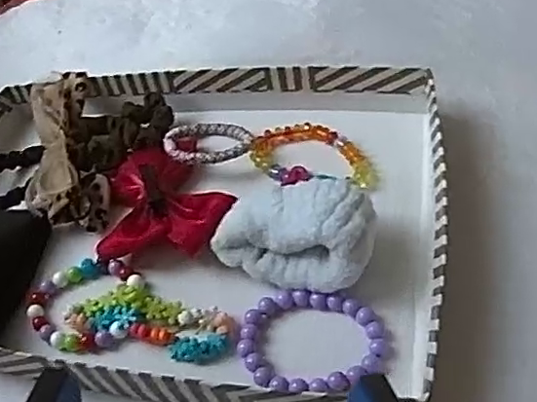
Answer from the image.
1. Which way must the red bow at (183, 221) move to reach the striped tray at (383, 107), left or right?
Right.
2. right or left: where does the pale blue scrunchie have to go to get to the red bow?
Left.
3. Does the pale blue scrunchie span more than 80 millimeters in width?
Nope.
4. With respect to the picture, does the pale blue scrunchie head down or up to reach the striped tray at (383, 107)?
Up.
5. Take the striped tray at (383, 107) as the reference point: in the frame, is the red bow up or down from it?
Down.
